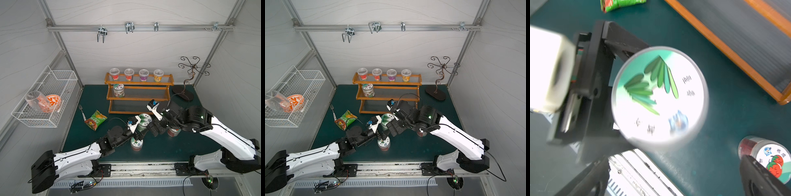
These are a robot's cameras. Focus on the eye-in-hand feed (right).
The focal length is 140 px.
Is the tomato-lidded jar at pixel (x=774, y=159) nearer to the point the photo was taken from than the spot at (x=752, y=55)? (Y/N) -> Y.
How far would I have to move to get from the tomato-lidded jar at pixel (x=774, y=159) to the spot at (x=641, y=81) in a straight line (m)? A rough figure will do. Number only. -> 0.34
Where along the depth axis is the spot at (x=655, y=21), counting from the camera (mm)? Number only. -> 446
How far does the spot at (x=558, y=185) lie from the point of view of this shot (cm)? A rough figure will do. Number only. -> 43
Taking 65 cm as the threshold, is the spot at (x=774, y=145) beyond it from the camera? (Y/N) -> N.
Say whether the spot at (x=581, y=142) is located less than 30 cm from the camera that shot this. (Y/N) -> Y.
